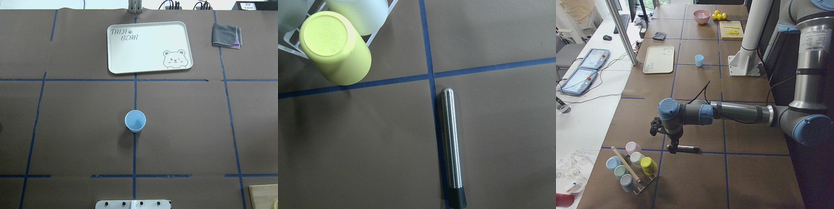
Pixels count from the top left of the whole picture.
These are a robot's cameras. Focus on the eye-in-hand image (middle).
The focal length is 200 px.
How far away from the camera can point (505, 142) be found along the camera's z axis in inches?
14.35

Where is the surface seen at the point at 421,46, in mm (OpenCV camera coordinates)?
(8, -105, 362)

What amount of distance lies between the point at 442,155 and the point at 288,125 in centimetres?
28.4

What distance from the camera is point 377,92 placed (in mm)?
364

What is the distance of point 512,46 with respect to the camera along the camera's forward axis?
14.21 inches

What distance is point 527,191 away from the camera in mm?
366

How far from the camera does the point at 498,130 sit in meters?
0.364

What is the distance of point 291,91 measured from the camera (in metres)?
0.365

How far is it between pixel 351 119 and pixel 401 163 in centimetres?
12.1

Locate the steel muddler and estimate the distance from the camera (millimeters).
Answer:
(452, 148), 352 millimeters

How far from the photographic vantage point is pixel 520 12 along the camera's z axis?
0.360 meters

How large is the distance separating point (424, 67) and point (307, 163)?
10.80 inches

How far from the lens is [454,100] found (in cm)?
35.4

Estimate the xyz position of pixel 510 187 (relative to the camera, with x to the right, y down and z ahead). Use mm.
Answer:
(169, 148, 366)

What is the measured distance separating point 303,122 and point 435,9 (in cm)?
31.3
